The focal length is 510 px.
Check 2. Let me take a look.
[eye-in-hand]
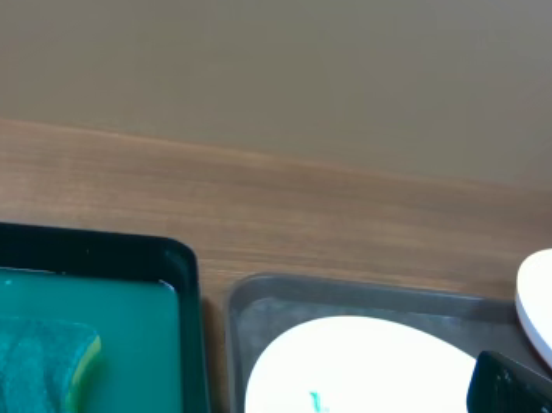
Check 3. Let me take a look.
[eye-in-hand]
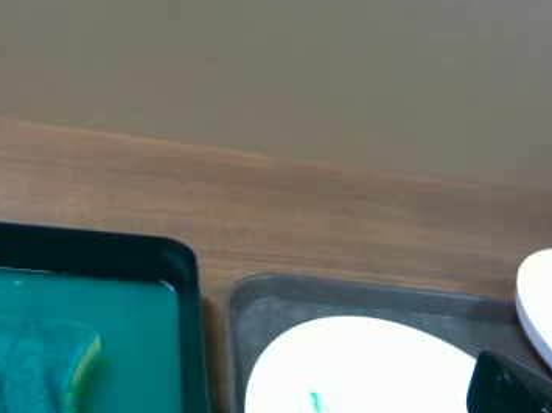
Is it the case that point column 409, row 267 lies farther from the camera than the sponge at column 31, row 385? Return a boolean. true
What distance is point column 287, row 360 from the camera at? Somewhere near 316mm.
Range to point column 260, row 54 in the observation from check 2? About 567mm.
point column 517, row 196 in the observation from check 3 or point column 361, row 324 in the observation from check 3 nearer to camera I'd say point column 361, row 324 in the observation from check 3.
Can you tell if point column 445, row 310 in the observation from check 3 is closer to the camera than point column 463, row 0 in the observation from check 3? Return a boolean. true
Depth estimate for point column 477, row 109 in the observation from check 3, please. 646mm.
